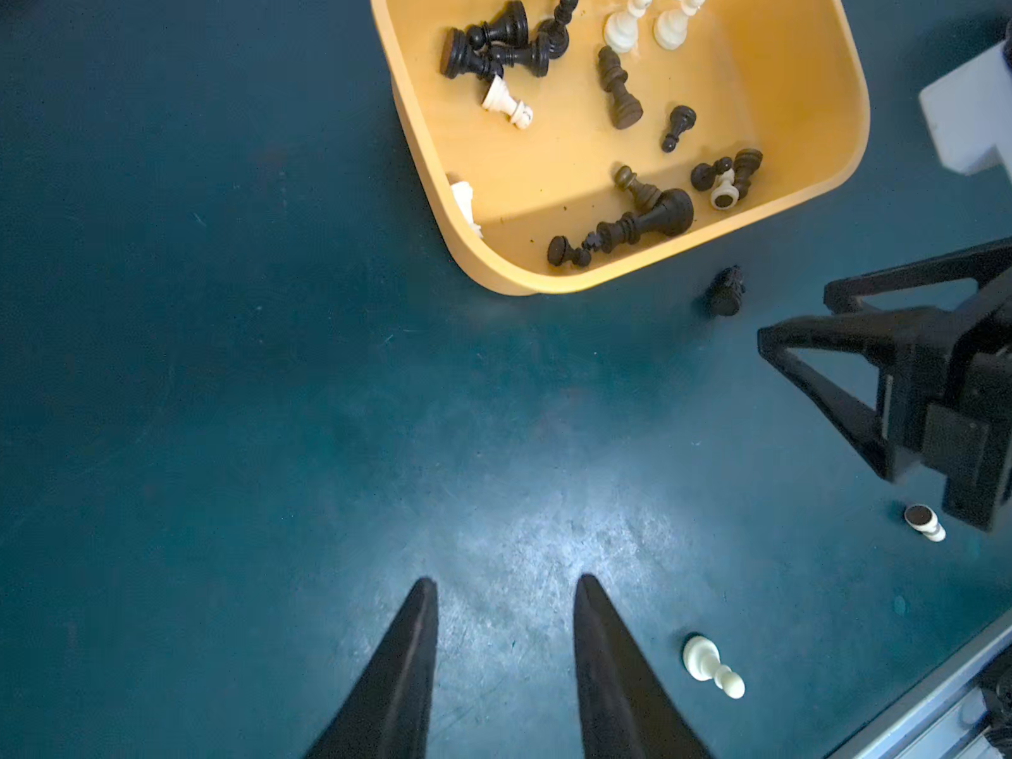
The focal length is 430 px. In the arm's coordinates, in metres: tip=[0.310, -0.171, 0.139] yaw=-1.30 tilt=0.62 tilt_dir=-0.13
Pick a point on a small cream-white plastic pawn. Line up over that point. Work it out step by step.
Small cream-white plastic pawn: at (621, 33)
Where the gripper would land: (437, 501)
Offset right in the picture: about 0.103 m
Offset up in the picture: about 0.250 m
Picture right, in the arm's axes = (cos(yaw), sin(yaw)) = (cos(-1.30), sin(-1.30)) = (0.267, -0.964)
Picture up, in the arm's axes = (-sin(yaw), cos(yaw)) = (0.964, 0.267)
Move = offset right * picture right + offset up * picture up = 0.103 * (0.267, -0.964) + 0.250 * (0.964, 0.267) = (0.269, -0.033) m
Target = tip + move = (0.310, -0.171) + (0.269, -0.033) = (0.579, -0.204) m
Distance to move = sqrt(0.269^2 + (-0.033)^2) = 0.271 m
Lined up before moving (within 0.02 m)? 0.271 >= 0.02, so no
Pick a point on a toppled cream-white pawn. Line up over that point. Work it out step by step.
Toppled cream-white pawn: at (499, 101)
Where the gripper would land: (437, 501)
Offset right in the picture: about 0.029 m
Offset up in the picture: about 0.197 m
Picture right, in the arm's axes = (cos(yaw), sin(yaw)) = (cos(-1.30), sin(-1.30)) = (0.267, -0.964)
Picture up, in the arm's axes = (-sin(yaw), cos(yaw)) = (0.964, 0.267)
Move = offset right * picture right + offset up * picture up = 0.029 * (0.267, -0.964) + 0.197 * (0.964, 0.267) = (0.198, 0.025) m
Target = tip + move = (0.310, -0.171) + (0.198, 0.025) = (0.508, -0.146) m
Distance to move = sqrt(0.198^2 + 0.025^2) = 0.200 m
Lined up before moving (within 0.02 m)? 0.200 >= 0.02, so no
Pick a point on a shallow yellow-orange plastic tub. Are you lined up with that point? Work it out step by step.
Shallow yellow-orange plastic tub: at (765, 72)
Where the gripper would land: (437, 501)
Offset right in the picture: about 0.192 m
Offset up in the picture: about 0.235 m
Picture right, in the arm's axes = (cos(yaw), sin(yaw)) = (cos(-1.30), sin(-1.30)) = (0.267, -0.964)
Picture up, in the arm's axes = (-sin(yaw), cos(yaw)) = (0.964, 0.267)
Move = offset right * picture right + offset up * picture up = 0.192 * (0.267, -0.964) + 0.235 * (0.964, 0.267) = (0.278, -0.122) m
Target = tip + move = (0.310, -0.171) + (0.278, -0.122) = (0.588, -0.293) m
Distance to move = sqrt(0.278^2 + (-0.122)^2) = 0.304 m
Lined up (within 0.02 m)? 0.304 >= 0.02, so no
